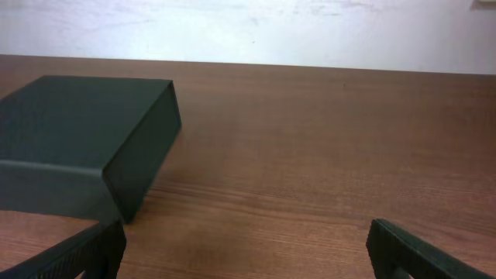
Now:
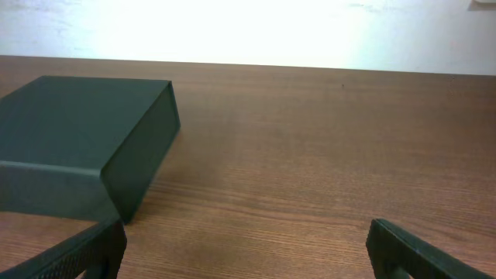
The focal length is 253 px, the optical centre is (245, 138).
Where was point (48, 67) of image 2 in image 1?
[49, 66]
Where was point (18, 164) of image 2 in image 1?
[20, 164]
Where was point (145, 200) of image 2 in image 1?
[146, 199]
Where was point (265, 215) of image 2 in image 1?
[266, 214]
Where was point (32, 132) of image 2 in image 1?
[34, 132]
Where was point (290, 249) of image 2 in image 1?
[291, 248]
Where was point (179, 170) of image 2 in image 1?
[180, 169]
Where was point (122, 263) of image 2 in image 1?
[124, 263]
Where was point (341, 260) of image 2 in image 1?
[342, 259]
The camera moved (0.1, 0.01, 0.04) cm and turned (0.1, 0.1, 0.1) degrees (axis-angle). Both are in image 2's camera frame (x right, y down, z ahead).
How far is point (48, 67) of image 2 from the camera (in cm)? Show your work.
In image 1: (49, 66)
Lens distortion: small
Corrected for the turn = (49, 66) rotated by (-0.1, -0.1, -0.1) degrees = (48, 67)
Disparity in x = 48 - 48 = 0 px, too small to triangulate
Estimated depth ~ 61.9 cm
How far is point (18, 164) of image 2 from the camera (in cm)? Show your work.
In image 1: (20, 164)
Lens distortion: small
Corrected for the turn = (20, 164) rotated by (-0.1, -0.1, -0.1) degrees = (19, 165)
Disparity in x = 19 - 18 = 1 px, too small to triangulate
Estimated depth ~ 22.9 cm
